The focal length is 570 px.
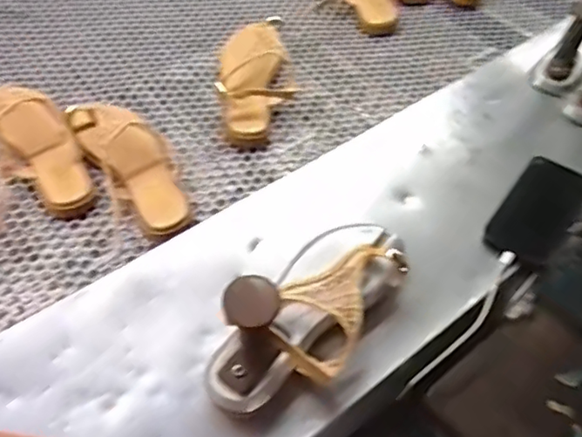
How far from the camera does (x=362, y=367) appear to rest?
0.525 metres

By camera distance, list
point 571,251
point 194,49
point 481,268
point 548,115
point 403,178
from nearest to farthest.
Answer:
point 571,251 < point 481,268 < point 403,178 < point 548,115 < point 194,49

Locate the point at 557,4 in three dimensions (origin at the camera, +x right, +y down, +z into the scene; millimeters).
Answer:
(430, -345, 928)

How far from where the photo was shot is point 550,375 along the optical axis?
570mm

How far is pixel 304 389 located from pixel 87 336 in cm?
20.1

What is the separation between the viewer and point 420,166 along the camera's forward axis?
0.679 metres

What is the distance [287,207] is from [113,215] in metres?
0.192

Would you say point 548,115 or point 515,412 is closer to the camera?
point 515,412

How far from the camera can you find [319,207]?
0.637 m

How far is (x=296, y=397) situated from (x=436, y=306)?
0.539ft

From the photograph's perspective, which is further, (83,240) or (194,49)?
(194,49)

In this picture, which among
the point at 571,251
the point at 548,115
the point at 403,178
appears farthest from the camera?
the point at 548,115

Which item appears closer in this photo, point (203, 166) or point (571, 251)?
point (571, 251)

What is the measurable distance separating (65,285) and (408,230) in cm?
36.5

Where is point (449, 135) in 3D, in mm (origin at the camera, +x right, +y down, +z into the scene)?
(197, -103, 718)

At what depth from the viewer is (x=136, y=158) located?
66.0 cm

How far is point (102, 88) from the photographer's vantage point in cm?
79.5

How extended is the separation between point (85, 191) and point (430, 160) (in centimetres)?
40.0

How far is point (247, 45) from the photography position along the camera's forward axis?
0.758 metres

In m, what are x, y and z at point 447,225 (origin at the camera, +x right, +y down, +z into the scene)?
(0.171, 0.008, 0.627)

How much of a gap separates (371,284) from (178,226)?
0.214 meters

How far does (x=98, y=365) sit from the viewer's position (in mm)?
509

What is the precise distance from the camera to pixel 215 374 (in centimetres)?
48.7
